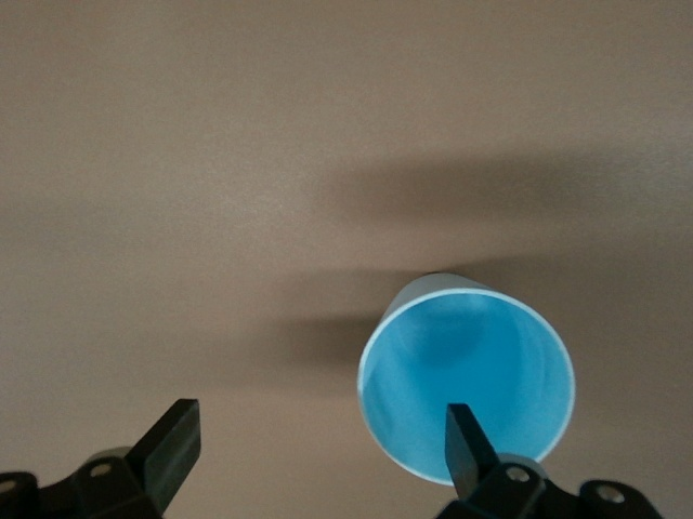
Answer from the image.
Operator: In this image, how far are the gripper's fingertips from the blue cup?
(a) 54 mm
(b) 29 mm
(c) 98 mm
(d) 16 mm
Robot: c
